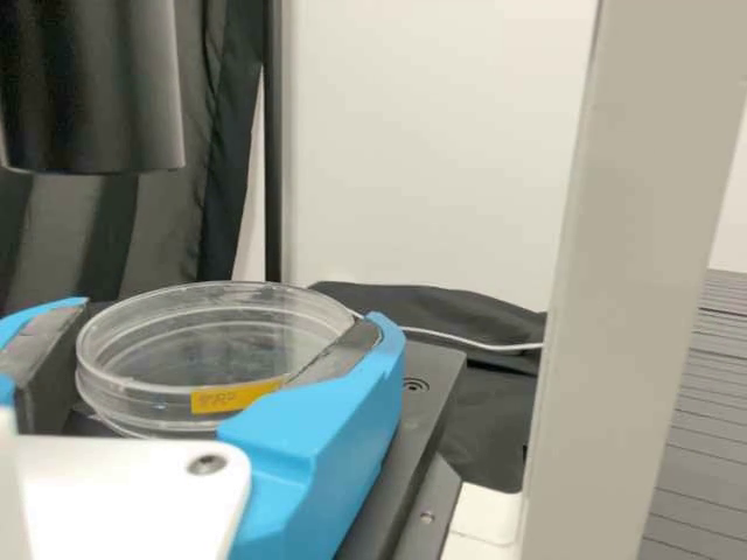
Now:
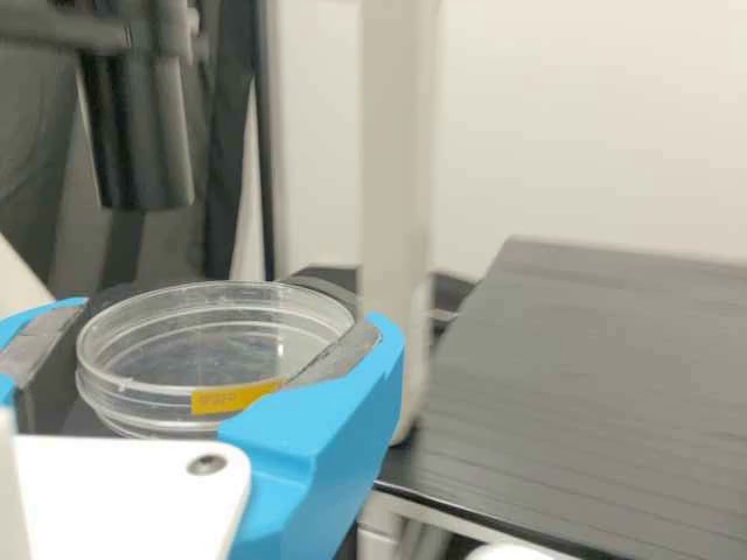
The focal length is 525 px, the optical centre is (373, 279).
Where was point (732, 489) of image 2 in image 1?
out of view
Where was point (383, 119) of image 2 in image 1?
out of view
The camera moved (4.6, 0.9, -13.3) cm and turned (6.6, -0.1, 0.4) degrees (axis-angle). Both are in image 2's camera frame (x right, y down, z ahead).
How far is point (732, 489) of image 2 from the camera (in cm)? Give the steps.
Match in image 1: out of view, so can't triangulate
Depth ≈ 24.2 cm
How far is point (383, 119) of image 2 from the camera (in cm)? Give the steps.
Match in image 1: out of view, so can't triangulate
Depth ≈ 20.7 cm
